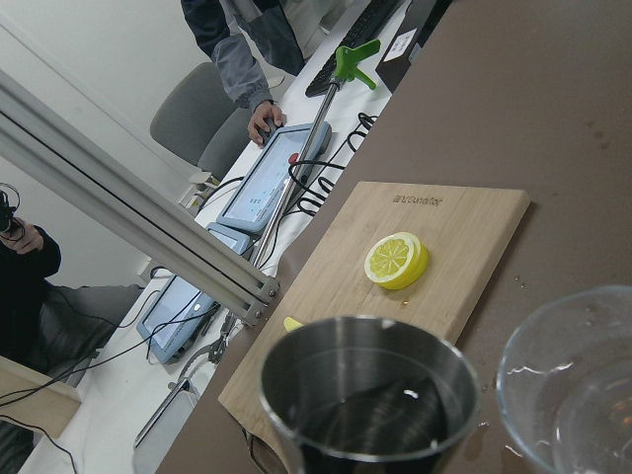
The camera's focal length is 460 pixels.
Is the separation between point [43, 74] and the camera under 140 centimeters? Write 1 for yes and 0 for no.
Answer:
0
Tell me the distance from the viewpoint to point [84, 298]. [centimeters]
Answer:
Roughly 129.7 centimeters from the viewpoint.
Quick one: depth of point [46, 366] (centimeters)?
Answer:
Roughly 129.5 centimeters.
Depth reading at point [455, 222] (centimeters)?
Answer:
About 45.8 centimeters from the camera.
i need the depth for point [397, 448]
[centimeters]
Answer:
I'd estimate 19.5 centimeters.
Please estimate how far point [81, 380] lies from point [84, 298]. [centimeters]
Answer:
Around 25.5 centimeters, point to point.
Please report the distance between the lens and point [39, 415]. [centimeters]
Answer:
I'd estimate 100.9 centimeters.
